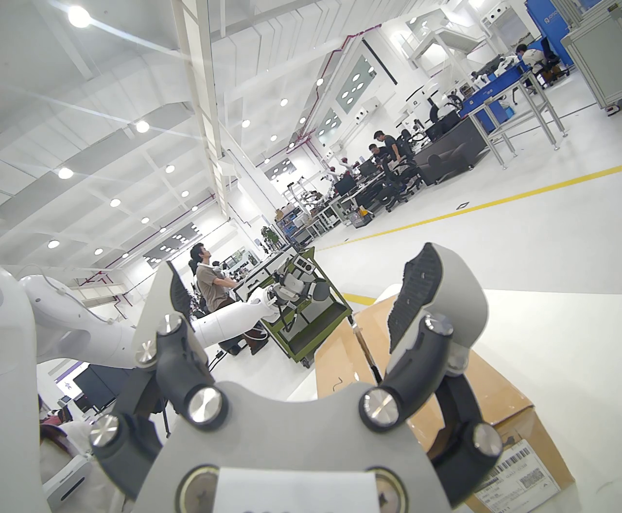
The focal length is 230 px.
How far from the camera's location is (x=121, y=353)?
0.467 meters

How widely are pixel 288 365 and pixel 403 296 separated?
94.16 inches

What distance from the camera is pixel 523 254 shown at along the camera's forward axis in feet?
4.589

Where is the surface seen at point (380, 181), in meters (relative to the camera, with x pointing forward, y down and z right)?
(4.580, -1.322, 1.536)

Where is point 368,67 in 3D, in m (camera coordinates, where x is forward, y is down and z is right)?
(5.115, -4.157, 1.505)

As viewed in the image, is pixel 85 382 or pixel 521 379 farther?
pixel 85 382

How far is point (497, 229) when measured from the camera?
1.806 metres

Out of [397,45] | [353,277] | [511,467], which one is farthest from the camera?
[397,45]

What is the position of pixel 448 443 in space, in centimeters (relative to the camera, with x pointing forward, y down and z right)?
(6.2, 5.5, 4.2)

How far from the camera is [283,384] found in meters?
1.982

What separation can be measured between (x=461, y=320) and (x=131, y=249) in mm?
7187

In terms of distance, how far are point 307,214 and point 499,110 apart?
396.4 cm

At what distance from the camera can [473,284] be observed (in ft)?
0.248

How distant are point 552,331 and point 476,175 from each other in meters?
3.498

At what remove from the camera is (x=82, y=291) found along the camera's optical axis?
525.7 cm

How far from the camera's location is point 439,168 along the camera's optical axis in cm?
362.6

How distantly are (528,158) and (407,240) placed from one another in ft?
5.331

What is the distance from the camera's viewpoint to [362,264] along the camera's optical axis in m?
3.095

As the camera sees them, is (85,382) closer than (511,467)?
No

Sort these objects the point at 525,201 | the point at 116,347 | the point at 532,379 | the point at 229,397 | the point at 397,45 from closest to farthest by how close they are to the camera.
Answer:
the point at 229,397, the point at 532,379, the point at 116,347, the point at 525,201, the point at 397,45

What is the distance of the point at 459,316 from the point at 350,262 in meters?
3.451

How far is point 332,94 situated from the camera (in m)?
5.666

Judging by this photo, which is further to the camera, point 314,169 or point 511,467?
point 314,169
